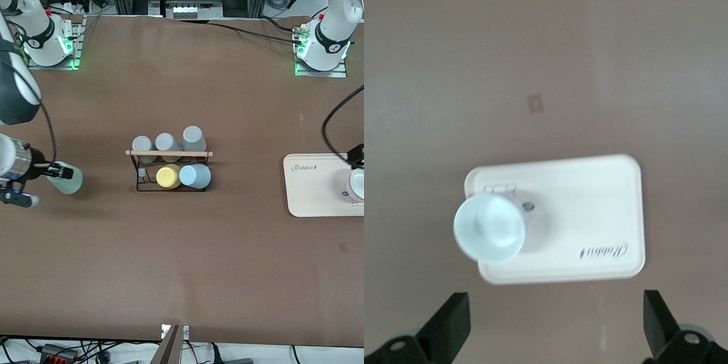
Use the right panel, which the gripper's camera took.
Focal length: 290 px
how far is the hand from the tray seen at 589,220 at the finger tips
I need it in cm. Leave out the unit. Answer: 36
